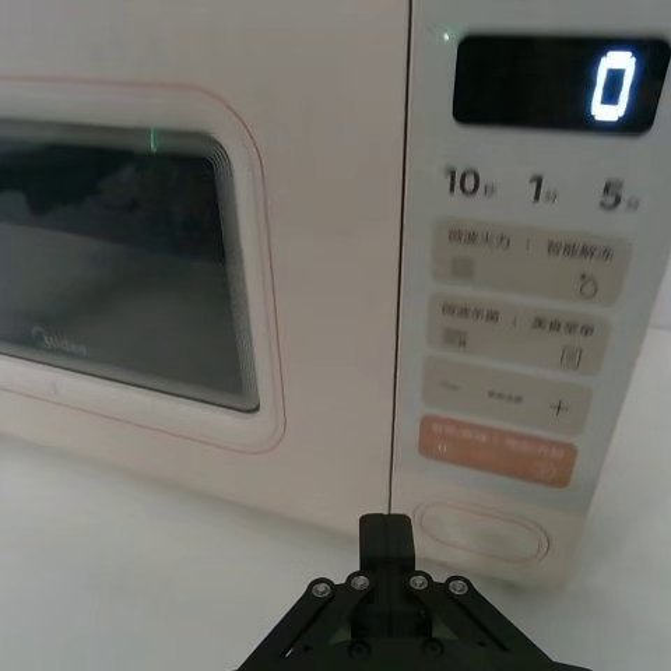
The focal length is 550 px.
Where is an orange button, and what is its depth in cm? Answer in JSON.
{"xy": [462, 443], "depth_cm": 21.7}
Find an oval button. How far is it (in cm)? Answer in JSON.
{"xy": [502, 537], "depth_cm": 23.5}
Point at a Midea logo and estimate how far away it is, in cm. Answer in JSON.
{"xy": [48, 341], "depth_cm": 28.2}
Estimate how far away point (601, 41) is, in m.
0.138
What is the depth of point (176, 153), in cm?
19.9
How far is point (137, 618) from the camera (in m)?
0.249
